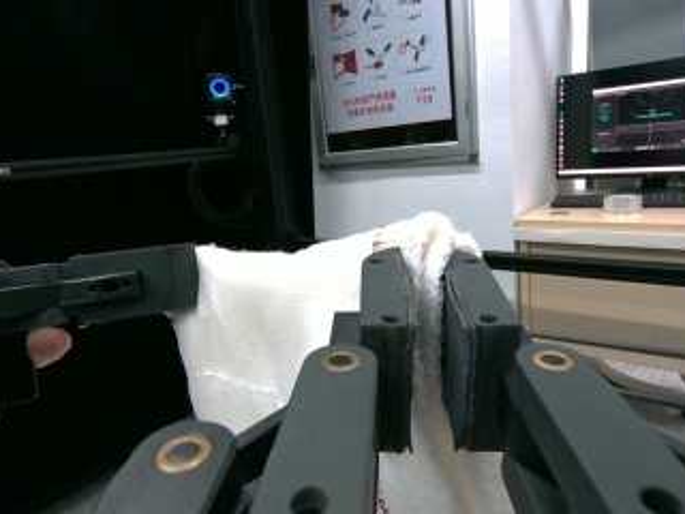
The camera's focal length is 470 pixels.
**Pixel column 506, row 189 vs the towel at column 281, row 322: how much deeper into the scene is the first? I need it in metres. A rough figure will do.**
1.2 m.

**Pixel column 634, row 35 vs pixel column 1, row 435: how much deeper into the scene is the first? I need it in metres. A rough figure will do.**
0.2 m.

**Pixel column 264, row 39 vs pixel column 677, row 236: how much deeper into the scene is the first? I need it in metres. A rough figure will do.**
0.4 m.

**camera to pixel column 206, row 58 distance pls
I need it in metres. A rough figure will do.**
1.5 m.

